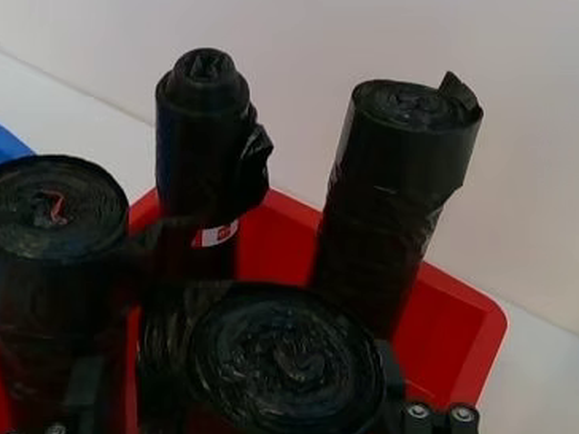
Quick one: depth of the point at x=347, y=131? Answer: 0.24 m
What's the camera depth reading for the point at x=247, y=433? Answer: 0.14 m
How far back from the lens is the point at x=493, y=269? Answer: 0.39 m
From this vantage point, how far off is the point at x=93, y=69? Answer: 0.48 m
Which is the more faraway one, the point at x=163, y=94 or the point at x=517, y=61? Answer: the point at x=517, y=61
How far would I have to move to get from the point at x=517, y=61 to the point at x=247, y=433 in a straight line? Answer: 0.25 m
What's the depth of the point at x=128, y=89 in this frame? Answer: 0.47 m
